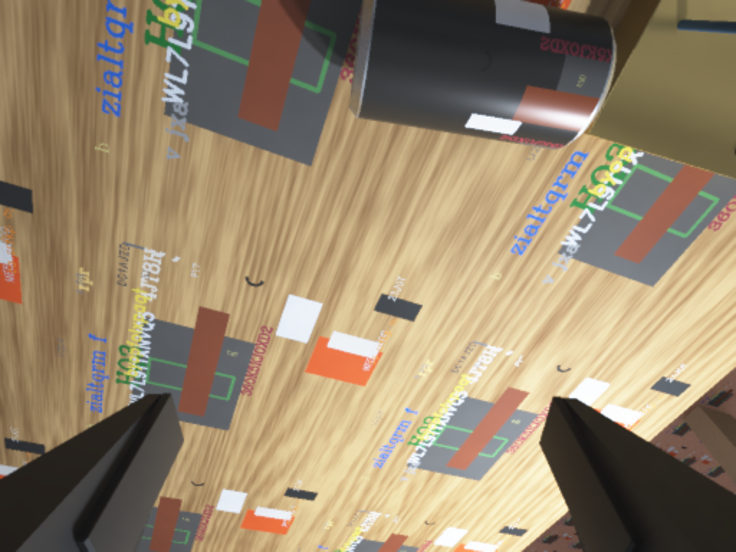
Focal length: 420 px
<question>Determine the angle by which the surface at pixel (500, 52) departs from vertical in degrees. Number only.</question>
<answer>71</answer>
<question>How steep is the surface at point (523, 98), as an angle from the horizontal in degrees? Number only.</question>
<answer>11</answer>
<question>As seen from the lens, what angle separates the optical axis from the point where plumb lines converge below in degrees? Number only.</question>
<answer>33</answer>
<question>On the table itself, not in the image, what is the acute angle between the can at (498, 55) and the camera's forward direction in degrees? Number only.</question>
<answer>78</answer>
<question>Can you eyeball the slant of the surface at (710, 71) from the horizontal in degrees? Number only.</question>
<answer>0</answer>
